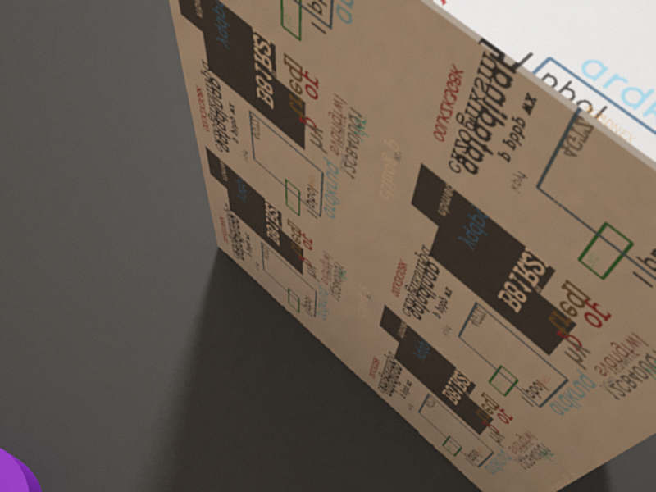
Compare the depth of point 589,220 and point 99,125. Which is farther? Point 99,125.
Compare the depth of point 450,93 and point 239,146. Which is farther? Point 239,146.
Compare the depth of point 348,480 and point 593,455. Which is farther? Point 348,480.
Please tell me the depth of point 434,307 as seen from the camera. 22.7 centimetres.
